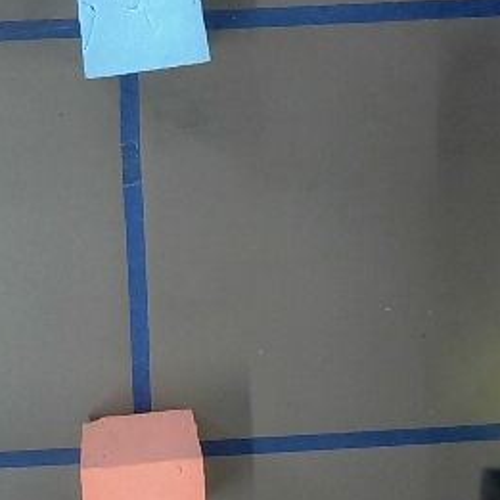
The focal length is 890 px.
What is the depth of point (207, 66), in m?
0.466
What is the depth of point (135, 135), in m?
0.471
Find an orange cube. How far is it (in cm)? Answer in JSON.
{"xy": [144, 489], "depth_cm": 44.4}
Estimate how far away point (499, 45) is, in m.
0.468
